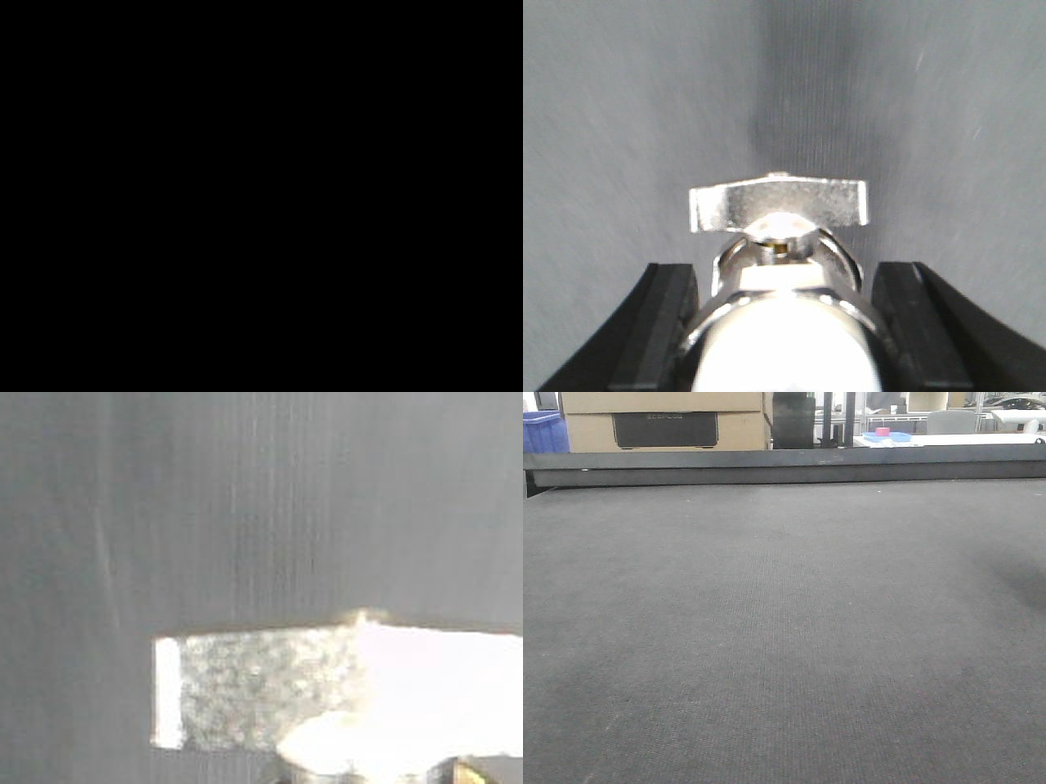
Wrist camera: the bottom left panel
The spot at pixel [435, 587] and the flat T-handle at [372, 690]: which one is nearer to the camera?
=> The flat T-handle at [372, 690]
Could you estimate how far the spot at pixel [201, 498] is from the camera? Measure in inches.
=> 9.6 in
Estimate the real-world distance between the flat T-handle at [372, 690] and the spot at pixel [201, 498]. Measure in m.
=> 0.154 m
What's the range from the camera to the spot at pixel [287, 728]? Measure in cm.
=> 9.7 cm
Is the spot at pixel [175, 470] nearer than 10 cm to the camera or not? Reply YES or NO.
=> NO
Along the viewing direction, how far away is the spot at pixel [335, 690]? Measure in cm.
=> 9.6 cm
